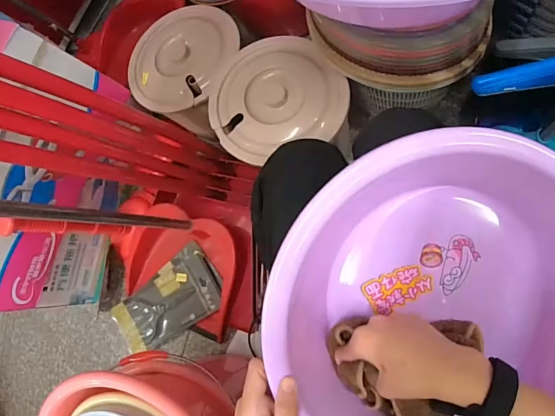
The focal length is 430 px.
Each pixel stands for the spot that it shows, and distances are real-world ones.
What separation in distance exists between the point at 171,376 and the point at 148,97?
0.471m

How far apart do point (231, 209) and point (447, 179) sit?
54.9cm

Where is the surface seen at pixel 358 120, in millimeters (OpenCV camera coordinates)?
(149, -167, 778)

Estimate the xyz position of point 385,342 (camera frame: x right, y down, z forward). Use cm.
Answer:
(8.8, 10.9, 32.5)

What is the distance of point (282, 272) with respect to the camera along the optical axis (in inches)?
12.40

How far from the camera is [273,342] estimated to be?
320 mm

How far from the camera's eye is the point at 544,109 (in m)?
0.678

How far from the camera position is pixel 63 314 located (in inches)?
38.22

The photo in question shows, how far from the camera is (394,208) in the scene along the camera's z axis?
41.3 centimetres

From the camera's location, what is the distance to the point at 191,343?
87.3 centimetres

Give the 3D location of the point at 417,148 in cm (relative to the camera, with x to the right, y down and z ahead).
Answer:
(10.0, -4.5, 29.4)

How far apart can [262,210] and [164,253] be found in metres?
0.464

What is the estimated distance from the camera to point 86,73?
604 mm

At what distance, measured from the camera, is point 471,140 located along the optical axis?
0.944 ft

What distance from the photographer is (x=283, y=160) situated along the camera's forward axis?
49.3cm
